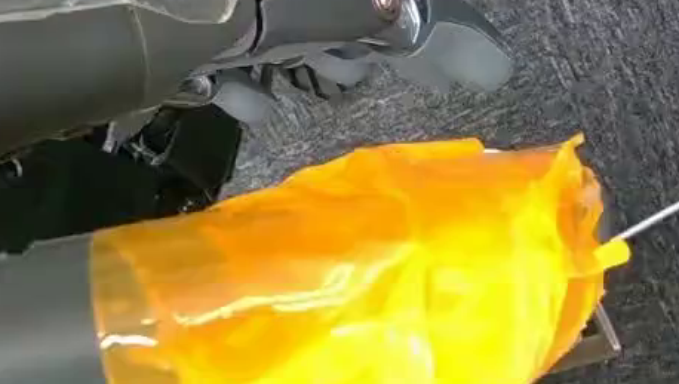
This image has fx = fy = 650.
From the lens, pixel (538, 123) is about 23 inches away.
The depth of pixel (676, 341) is 25 inches.
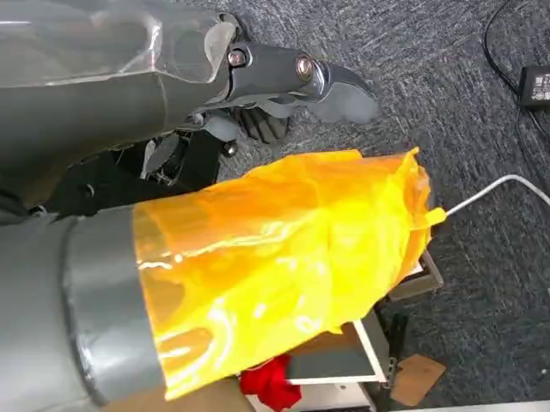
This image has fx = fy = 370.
From the lens, pixel (479, 391) is about 29 inches away.
The depth of pixel (452, 54) is 20 inches.
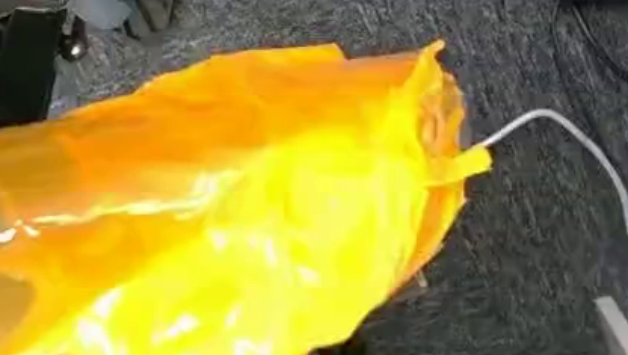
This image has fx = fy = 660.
From the lens, pixel (603, 104) is about 24 inches away.
The depth of pixel (70, 82) is 26 inches.
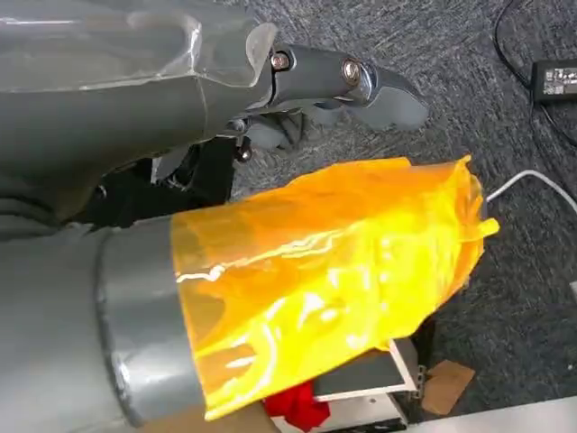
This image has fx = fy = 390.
From the lens, pixel (558, 240) is about 23 inches away.
The depth of pixel (424, 142) is 23 inches.
